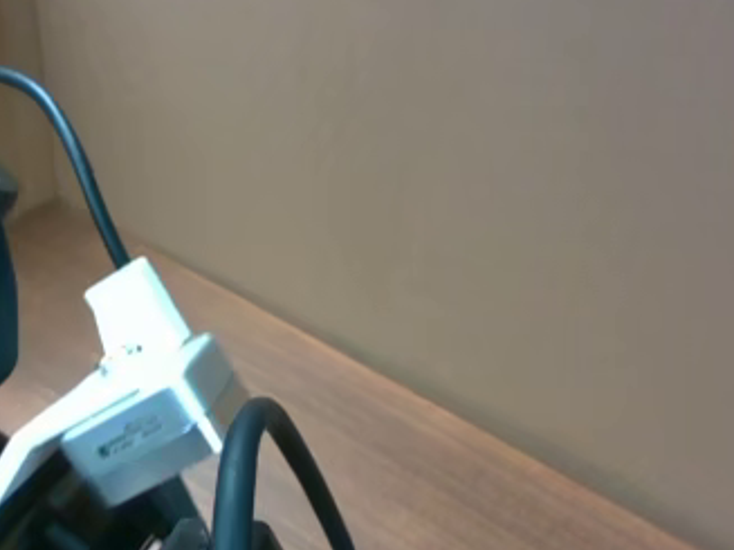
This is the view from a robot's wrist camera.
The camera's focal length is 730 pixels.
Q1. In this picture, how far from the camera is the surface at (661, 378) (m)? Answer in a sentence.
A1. The camera sees the surface at (661, 378) at a depth of 0.654 metres.

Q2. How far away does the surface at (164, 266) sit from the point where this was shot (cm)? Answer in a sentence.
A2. The distance between the lens and the surface at (164, 266) is 93.2 centimetres.

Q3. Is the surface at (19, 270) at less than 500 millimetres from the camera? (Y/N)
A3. N

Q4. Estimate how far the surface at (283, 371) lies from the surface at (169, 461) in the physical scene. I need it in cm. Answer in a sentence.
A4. Measured point to point, the surface at (169, 461) and the surface at (283, 371) are 61.3 centimetres apart.

